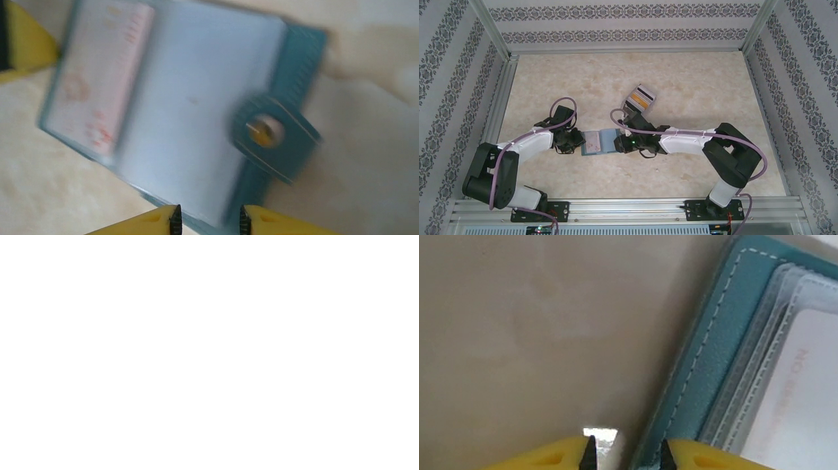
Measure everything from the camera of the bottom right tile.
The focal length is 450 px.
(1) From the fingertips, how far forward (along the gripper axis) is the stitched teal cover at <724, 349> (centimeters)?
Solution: ~1.0 cm
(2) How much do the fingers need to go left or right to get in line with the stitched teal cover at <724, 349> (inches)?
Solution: right: 0.8 in
